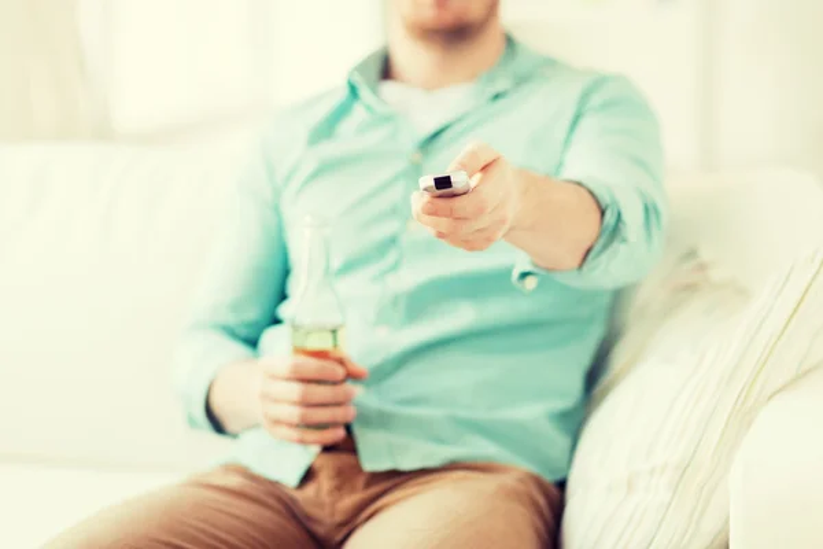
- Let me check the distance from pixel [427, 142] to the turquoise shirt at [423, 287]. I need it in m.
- 0.18m
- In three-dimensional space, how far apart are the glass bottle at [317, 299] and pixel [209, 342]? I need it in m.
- 0.19m
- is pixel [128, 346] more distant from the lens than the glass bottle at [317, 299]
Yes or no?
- yes
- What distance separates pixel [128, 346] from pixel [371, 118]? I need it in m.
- 0.43m
